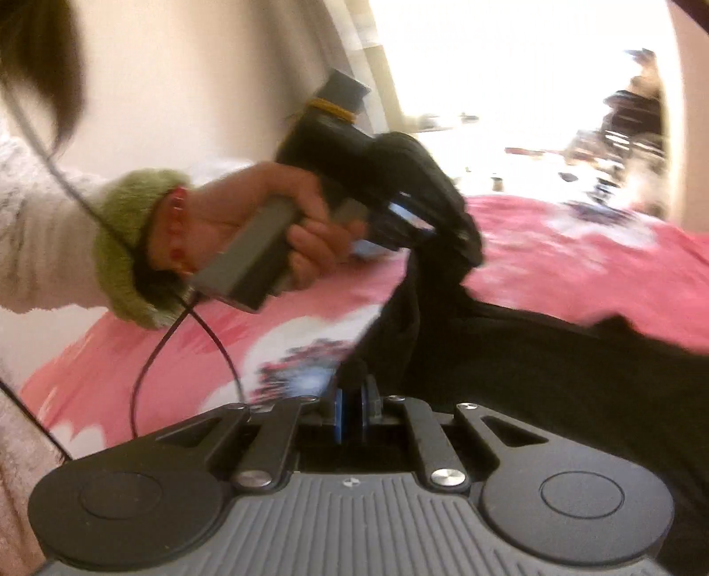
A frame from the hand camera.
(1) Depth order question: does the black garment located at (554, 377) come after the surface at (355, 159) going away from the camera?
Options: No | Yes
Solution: Yes
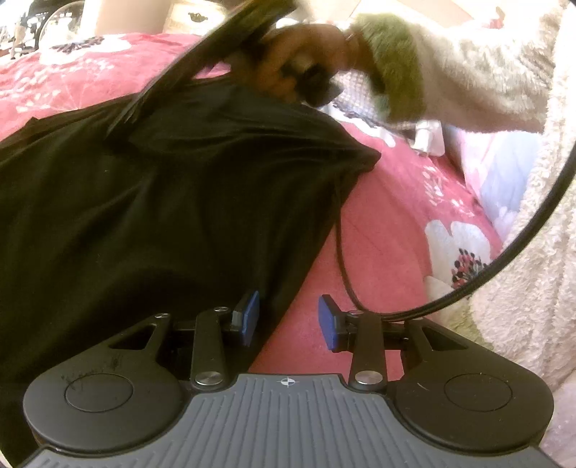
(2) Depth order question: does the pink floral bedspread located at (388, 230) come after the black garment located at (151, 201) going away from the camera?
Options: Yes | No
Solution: Yes
